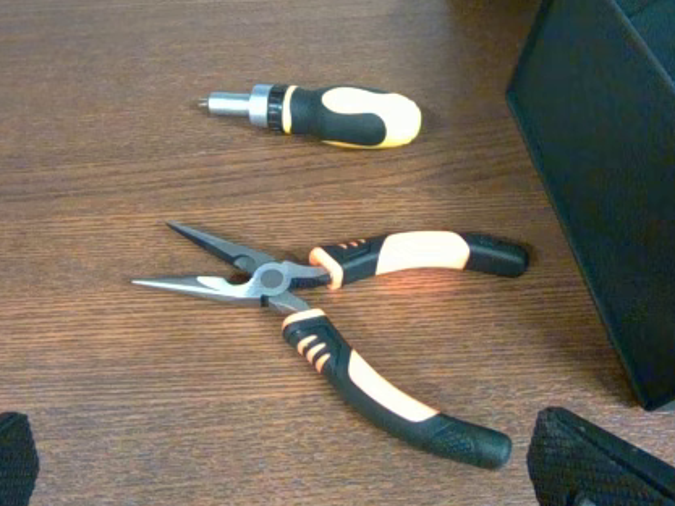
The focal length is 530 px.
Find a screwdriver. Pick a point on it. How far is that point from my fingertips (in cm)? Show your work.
Where the fingertips would meet: pixel (281, 439), depth ≈ 9.5 cm
Screwdriver: pixel (358, 117), depth ≈ 25.1 cm
Ahead = object depth − fingertip depth = 25.1 − 9.5 = 15.6 cm
Right of the fingertips ≈ 3.5 cm
Down from the fingertips ≈ -9.9 cm
Total distance = √(ahead² + right² + down²) = √(15.6² + 3.5² + (-9.9)²) = 18.8 cm
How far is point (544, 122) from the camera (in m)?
0.26
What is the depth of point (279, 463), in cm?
19.1
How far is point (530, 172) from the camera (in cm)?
26.3
